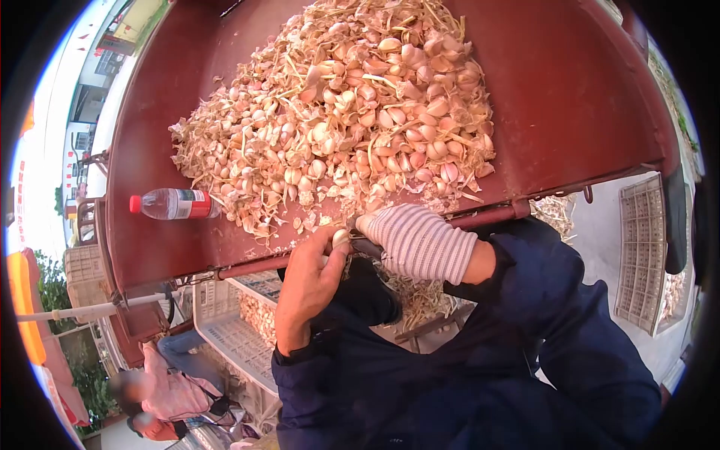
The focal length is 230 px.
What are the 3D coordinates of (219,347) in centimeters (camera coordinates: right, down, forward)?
(-56.5, 46.2, 73.5)

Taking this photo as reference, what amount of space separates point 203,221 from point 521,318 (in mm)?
633

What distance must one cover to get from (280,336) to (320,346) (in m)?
0.056

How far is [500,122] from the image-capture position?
0.249 m

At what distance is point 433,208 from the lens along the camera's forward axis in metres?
0.311

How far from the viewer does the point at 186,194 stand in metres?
0.367

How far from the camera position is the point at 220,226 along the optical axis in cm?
46.9

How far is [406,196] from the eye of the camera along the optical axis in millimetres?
324

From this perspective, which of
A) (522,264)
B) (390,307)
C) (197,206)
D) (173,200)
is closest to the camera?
(522,264)

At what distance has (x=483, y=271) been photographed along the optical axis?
205 millimetres

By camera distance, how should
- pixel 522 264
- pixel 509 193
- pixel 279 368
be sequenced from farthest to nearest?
pixel 509 193, pixel 279 368, pixel 522 264

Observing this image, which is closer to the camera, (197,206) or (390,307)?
(197,206)

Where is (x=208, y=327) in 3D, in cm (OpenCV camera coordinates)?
(-66.7, 41.5, 80.9)

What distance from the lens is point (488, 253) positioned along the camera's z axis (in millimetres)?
214

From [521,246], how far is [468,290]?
82mm

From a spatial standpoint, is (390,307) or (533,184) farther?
(390,307)

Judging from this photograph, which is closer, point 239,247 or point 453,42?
point 453,42

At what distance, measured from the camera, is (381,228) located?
23.2 centimetres

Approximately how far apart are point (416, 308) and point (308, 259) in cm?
58.2

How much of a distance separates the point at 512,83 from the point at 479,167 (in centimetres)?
12.3

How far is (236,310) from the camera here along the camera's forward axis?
99.1 cm

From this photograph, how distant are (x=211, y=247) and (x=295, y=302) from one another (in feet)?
1.244

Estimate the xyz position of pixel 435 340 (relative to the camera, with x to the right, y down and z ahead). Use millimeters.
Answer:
(263, 363, 696)
